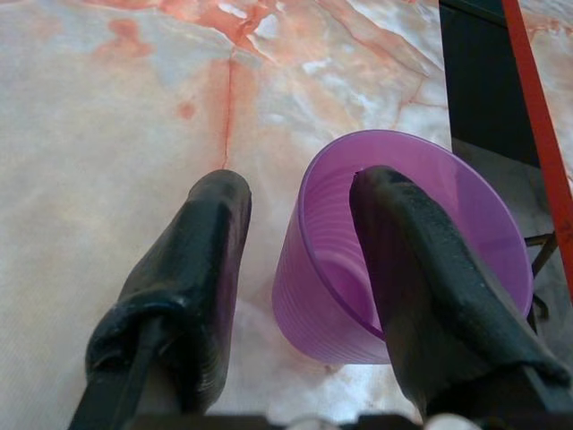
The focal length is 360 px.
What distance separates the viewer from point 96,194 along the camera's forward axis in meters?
0.18

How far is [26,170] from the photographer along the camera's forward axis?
180mm

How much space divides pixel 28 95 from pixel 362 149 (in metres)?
0.19

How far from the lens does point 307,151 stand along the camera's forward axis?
0.766 ft

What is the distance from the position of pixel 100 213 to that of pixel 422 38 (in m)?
0.33

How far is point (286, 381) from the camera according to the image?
15.9 centimetres

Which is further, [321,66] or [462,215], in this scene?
[321,66]

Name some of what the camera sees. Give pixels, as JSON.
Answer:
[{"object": "purple cup", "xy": [342, 246]}]

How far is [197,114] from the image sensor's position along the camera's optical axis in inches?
8.95

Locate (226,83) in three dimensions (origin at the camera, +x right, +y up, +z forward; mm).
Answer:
(-39, 87, 248)

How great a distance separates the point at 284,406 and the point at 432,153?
119mm

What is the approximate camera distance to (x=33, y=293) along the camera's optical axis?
0.15 m

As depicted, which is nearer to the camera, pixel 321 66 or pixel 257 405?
pixel 257 405

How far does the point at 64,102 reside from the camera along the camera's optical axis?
209mm

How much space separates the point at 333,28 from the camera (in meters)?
0.32

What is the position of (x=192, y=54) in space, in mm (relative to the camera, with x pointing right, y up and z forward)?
(-64, 111, 255)

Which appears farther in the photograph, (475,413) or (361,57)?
(361,57)
